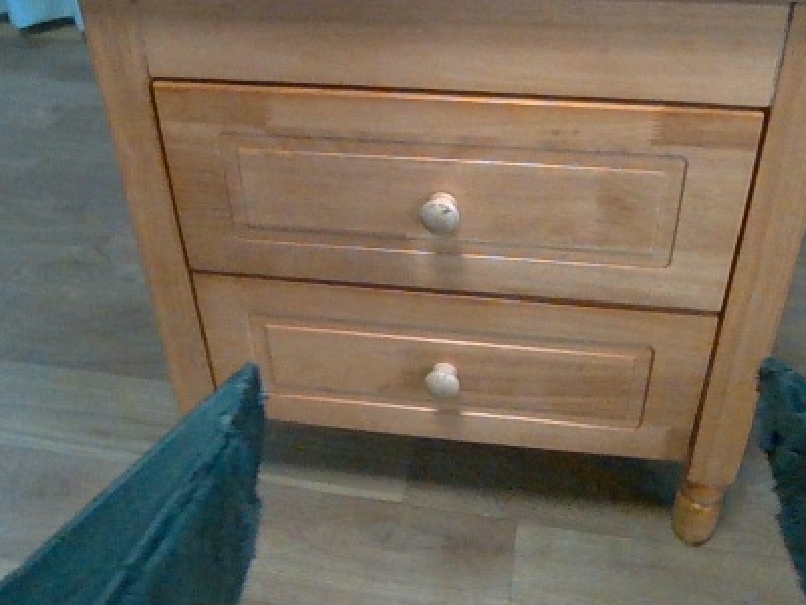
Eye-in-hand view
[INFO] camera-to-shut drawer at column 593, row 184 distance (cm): 49.9
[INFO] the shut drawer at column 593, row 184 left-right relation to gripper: right
